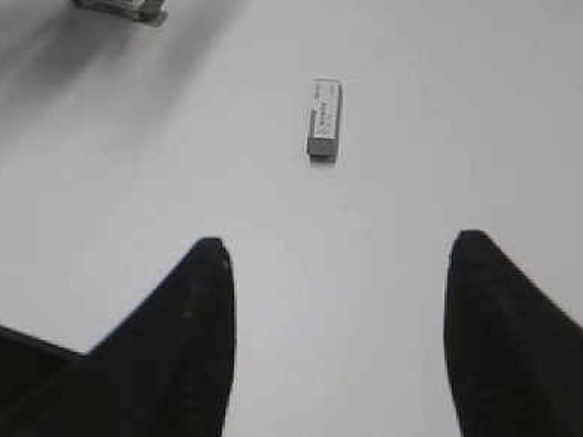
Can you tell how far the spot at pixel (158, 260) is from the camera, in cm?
about 38.0 centimeters

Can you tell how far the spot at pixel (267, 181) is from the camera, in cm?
about 40.2 centimeters

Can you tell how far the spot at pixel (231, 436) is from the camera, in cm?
about 33.1 centimeters

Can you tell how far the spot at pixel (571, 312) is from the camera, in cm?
about 34.9 centimeters

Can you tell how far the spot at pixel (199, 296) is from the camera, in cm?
about 9.9 centimeters

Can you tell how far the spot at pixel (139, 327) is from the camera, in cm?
about 9.2 centimeters

